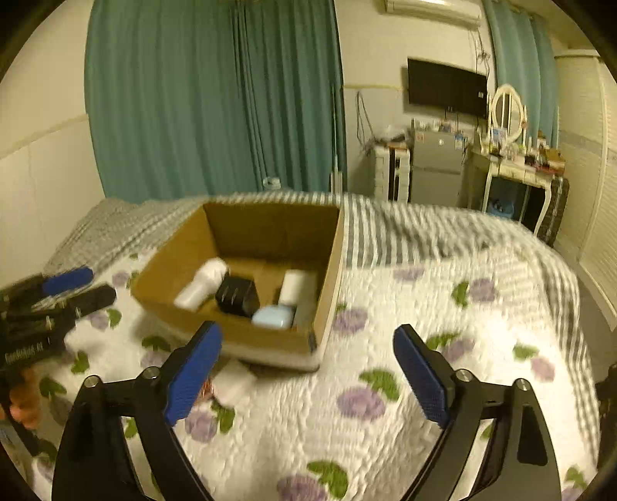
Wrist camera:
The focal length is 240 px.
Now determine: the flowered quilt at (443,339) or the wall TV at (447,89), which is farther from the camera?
the wall TV
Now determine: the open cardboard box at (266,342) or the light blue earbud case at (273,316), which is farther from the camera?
the light blue earbud case
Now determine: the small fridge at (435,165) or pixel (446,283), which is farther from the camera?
the small fridge at (435,165)
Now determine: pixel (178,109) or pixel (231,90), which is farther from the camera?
pixel (231,90)
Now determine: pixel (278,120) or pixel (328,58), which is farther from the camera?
pixel (278,120)
